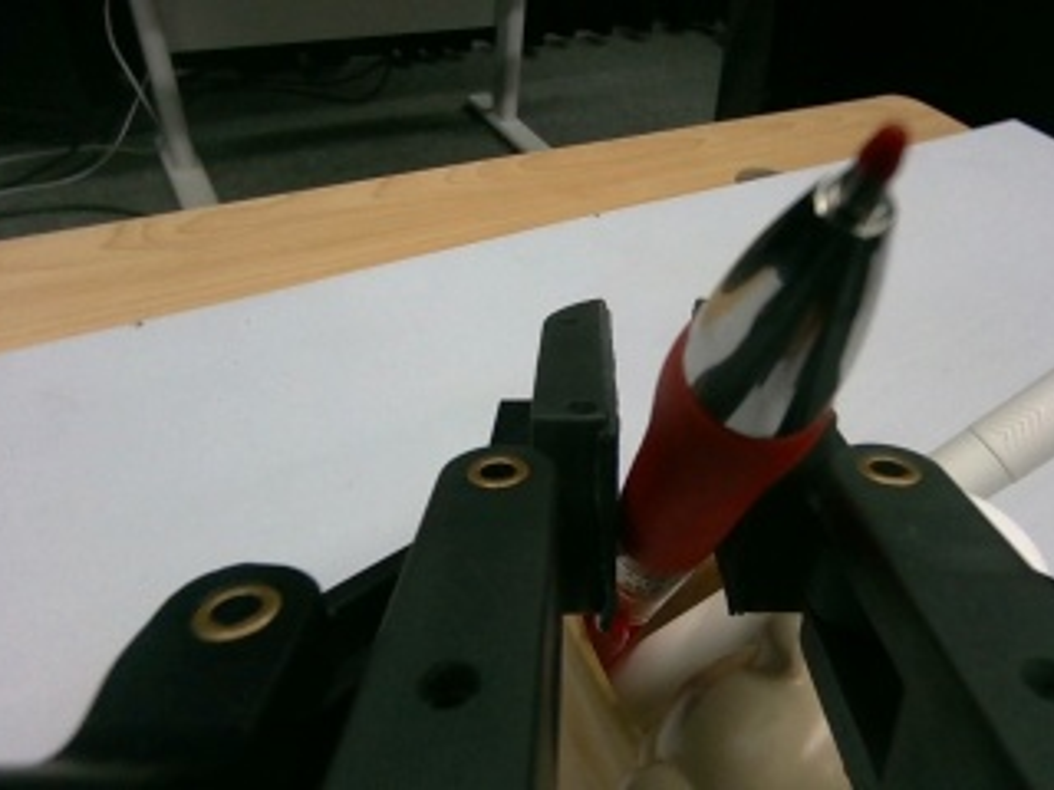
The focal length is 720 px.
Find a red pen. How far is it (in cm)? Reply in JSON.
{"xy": [765, 343], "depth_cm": 6.1}
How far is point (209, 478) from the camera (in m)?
0.214
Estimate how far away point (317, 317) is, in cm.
27.1
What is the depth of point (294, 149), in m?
1.575
